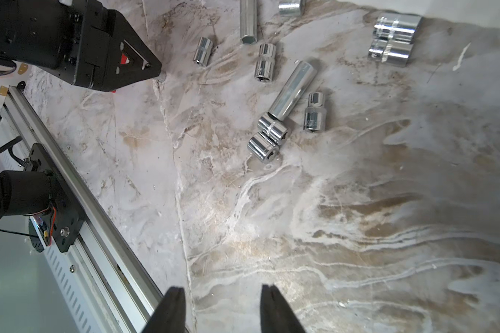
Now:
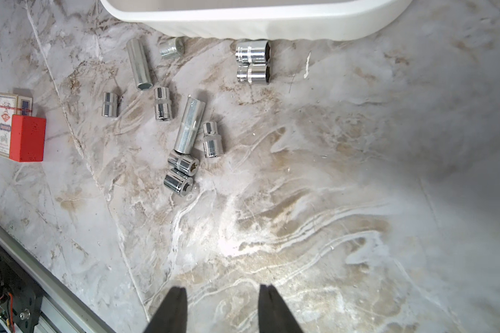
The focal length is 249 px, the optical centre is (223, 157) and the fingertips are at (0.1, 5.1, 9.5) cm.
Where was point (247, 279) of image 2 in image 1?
[313, 269]
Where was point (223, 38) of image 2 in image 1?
[361, 4]
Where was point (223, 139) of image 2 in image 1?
[328, 116]
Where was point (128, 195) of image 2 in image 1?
[198, 148]
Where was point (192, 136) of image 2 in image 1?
[292, 103]
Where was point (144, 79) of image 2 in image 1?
[251, 32]
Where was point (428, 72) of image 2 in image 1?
out of view
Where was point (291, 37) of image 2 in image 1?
[456, 17]
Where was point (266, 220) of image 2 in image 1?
[355, 214]
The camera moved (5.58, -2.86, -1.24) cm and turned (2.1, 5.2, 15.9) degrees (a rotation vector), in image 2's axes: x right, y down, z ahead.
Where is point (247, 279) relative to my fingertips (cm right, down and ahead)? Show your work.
Same point in image 1: (313, 269)
Lens distortion: small
Corrected for the turn = (313, 269) rotated by (-2.1, -5.2, -15.9) degrees = (317, 251)
Shift in x = 317 - 247 = 70 px
Pixels from centre = 317 - 223 = 94 px
Depth = (focal length * move right - pixels from centre * move ahead) / shift = (249 * 5.58 - 94 * (-1.24)) / 70 = (1389.42 - (-116.56)) / 70 = 1505.98 / 70 = 21.5 cm
Right of the camera ≈ 2.0 cm
Down from the camera ≈ 9.9 cm
From the fingertips = (right, down, depth) - fingertips = (2.0, 9.9, 21.5) - (0.1, 5.1, 9.5) = (1.9, 4.8, 12.0) cm
Would the fingertips close on that exact spot? no
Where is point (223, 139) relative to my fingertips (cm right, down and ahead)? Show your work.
Same point in image 1: (328, 116)
Lens distortion: small
Corrected for the turn = (328, 116) rotated by (-2.1, -5.2, -15.9) degrees = (289, 103)
Shift in x = 289 - 223 = 66 px
Pixels from centre = 289 - 223 = 66 px
Depth = (focal length * move right - pixels from centre * move ahead) / shift = (249 * 5.58 - 66 * (-1.24)) / 66 = (1389.42 - (-81.84)) / 66 = 1471.26 / 66 = 22.3 cm
Right of the camera = (x - centre x) * depth / focal length = (223 - 223) * 22.3 / 249 = 0.0 cm
Down from the camera = (y - centre y) * depth / focal length = (139 - 157) * 22.3 / 249 = -1.6 cm
From the fingertips = (right, down, depth) - fingertips = (0.0, -1.6, 22.3) - (0.1, 5.1, 9.5) = (-0.1, -6.7, 12.8) cm
Would the fingertips close on that exact spot? no
